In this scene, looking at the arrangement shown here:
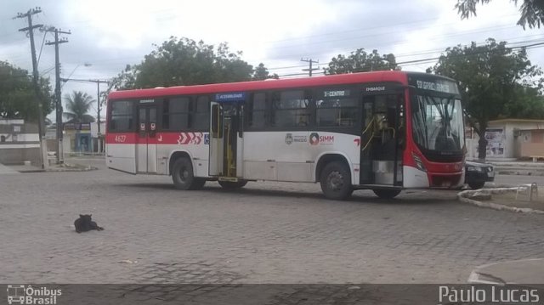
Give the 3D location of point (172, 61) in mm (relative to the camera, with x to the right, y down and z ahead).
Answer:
(-6733, -6132, 38875)

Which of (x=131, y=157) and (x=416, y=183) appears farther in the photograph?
(x=131, y=157)

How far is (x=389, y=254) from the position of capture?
814 cm

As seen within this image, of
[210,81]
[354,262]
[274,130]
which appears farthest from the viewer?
[210,81]

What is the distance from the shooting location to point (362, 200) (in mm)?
15484

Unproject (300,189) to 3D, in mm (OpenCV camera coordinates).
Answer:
(935, 1228, 18938)

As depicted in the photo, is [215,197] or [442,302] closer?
[442,302]

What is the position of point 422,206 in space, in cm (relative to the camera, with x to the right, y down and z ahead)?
(365, 132, 1395)

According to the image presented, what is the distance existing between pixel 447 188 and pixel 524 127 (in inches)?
1288

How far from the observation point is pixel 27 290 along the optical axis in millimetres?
6121

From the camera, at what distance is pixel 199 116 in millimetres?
17781

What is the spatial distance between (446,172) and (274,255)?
23.4ft

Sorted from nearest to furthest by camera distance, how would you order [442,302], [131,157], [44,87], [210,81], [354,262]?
[442,302]
[354,262]
[131,157]
[210,81]
[44,87]

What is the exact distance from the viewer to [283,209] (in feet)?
44.0

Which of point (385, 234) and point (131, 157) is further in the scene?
point (131, 157)

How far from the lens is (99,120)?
2729 inches

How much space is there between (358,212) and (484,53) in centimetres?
2601

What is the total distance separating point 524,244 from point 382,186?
5465 millimetres

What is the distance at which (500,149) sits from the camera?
42125mm

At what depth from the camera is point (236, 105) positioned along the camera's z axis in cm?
1700

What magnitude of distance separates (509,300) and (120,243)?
225 inches

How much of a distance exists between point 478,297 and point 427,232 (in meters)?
4.28

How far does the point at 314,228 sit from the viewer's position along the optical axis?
10555mm
